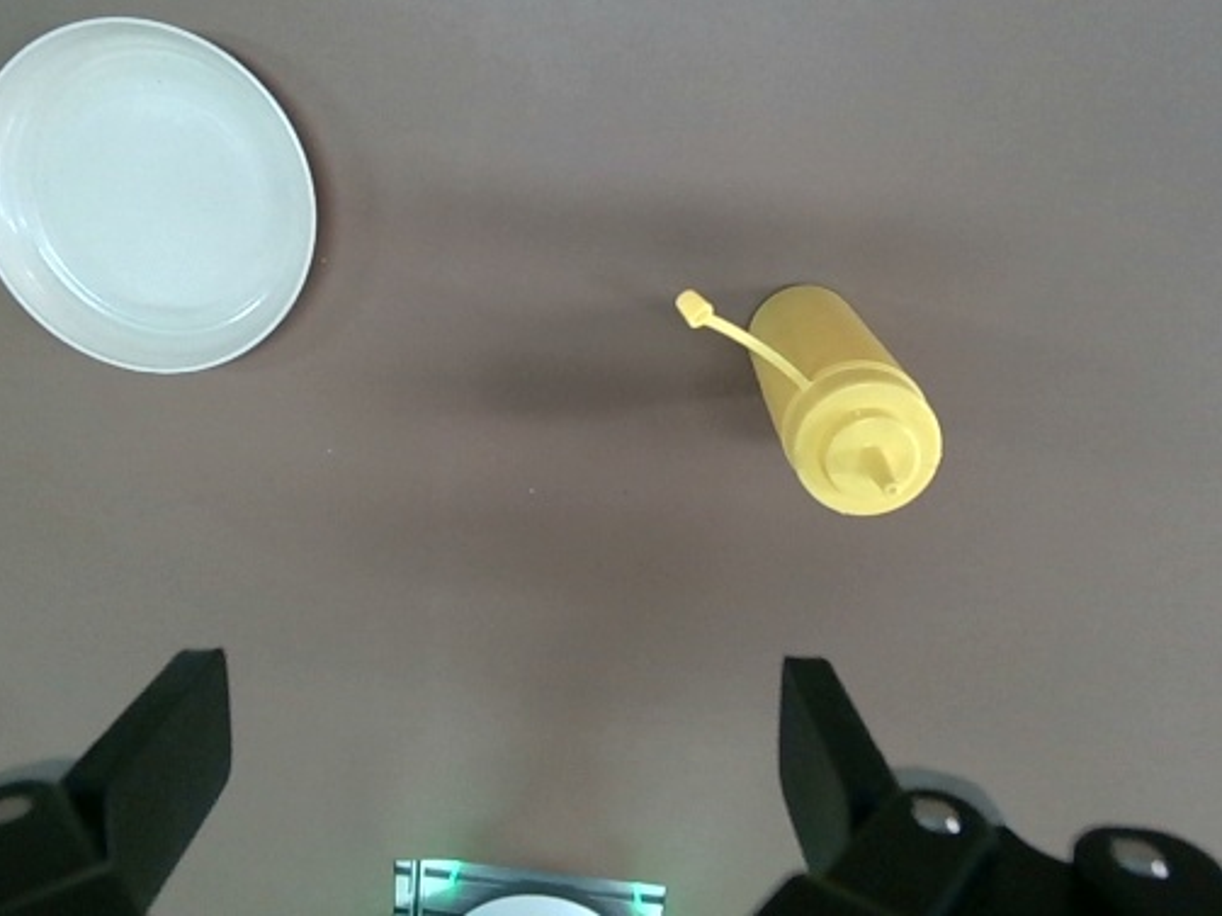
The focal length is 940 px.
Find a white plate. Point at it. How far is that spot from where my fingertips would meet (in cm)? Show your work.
Where the fingertips would meet: at (512, 679), depth: about 16.4 cm
White plate: at (139, 173), depth: about 53.7 cm
Ahead = object depth - fingertip depth = 53.7 - 16.4 = 37.3 cm
Right of the fingertips: about -23.9 cm
Down from the fingertips: about -15.3 cm
Straight-line distance = sqrt(ahead^2 + right^2 + down^2) = sqrt(37.3^2 + (-23.9)^2 + (-15.3)^2) = 46.9 cm
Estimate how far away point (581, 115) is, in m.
0.517
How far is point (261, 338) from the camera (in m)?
0.542
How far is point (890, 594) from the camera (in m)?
0.593
